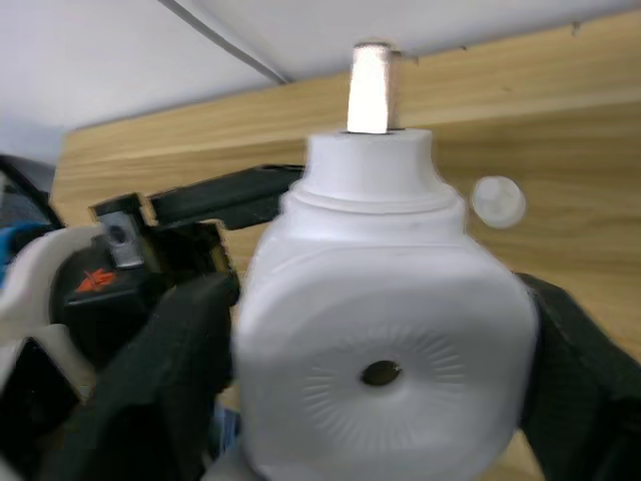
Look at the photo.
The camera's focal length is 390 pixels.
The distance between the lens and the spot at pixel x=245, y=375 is seven centimetres.
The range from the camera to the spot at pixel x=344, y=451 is eight centimetres.
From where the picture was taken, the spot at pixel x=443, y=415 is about eight centimetres away.
